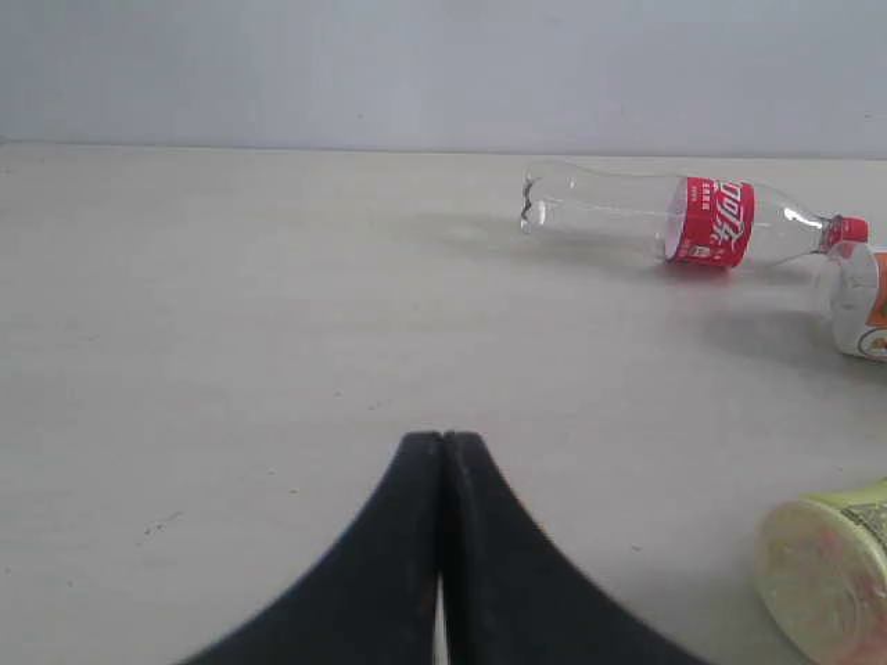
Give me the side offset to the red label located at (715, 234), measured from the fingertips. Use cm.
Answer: Right 19.0 cm.
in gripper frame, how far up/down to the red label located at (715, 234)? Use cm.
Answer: Down 5.2 cm.
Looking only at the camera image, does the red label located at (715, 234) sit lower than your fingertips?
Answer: No.
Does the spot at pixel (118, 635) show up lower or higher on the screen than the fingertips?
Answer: Lower.
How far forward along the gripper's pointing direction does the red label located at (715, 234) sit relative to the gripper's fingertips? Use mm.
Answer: 364 mm.
